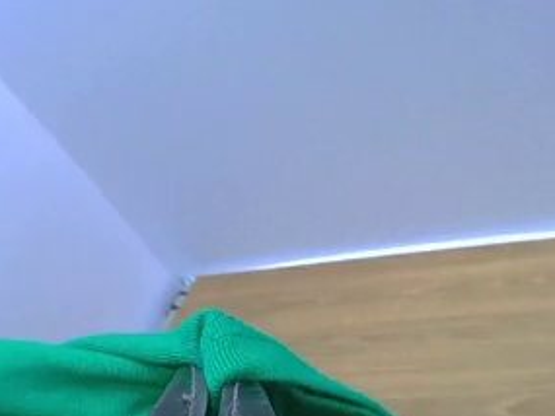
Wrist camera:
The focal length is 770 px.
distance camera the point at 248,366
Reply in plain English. The estimated depth of the point at 248,366 from the camera is 0.132 m.
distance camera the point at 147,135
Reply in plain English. The estimated depth of the point at 147,135 from the camera is 1.026 m.
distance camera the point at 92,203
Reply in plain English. The estimated depth of the point at 92,203 from the camera is 1.148 m.
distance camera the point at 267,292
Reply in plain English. The estimated depth of the point at 267,292 from the camera is 1.077 m.
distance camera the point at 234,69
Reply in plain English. The estimated depth of the point at 234,69 from the camera is 0.888 m.
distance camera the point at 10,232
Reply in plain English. The estimated depth of the point at 10,232 from the camera is 1.026 m.
